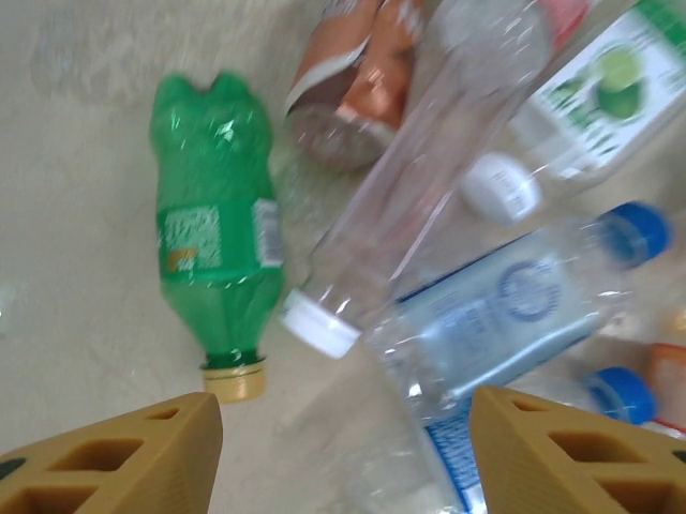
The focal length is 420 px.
### Suppose the green bottle at (214, 236) stays put and the gripper edges left from the camera's view. Does the gap between them shrink?
Yes.

### Measuring horizontal pixel position from the image's left edge, is the white-capped bottle at (418, 203) farther from that edge than the green bottle at (214, 236)?
Yes.

